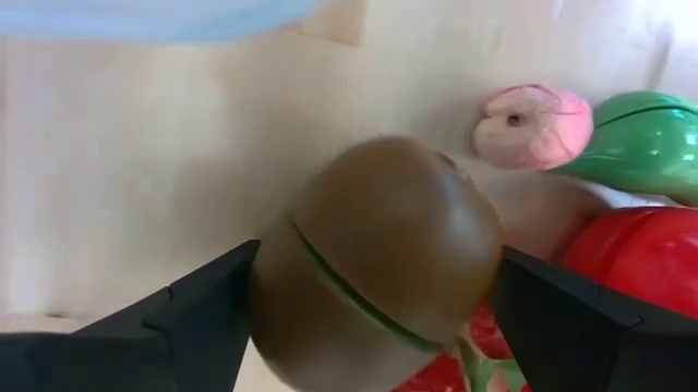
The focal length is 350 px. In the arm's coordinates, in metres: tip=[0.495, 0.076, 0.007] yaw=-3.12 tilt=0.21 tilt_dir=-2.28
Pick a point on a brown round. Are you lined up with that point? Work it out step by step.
Brown round: at (326, 207)
Spot straight below the gripper: (383, 257)
Gap right in the picture ≈ -0.020 m
Gap up in the picture ≈ 0.021 m
Picture right, in the arm's axes = (cos(yaw), sin(yaw)) = (cos(-3.12), sin(-3.12)) = (-1.000, -0.022)
Picture up, in the arm's axes = (-sin(yaw), cos(yaw)) = (0.022, -1.000)
Move = gap right × picture right + gap up × picture up = -0.020 × (-1.000, -0.022) + 0.021 × (0.022, -1.000) = (0.020, -0.021) m
Goal = tip + move = (0.495, 0.076) + (0.020, -0.021) = (0.515, 0.055) m
Length of the move = √(0.020² + (-0.021)²) = 0.029 m
Lined up (within 0.02 m)? 0.029 ≥ 0.02, so no
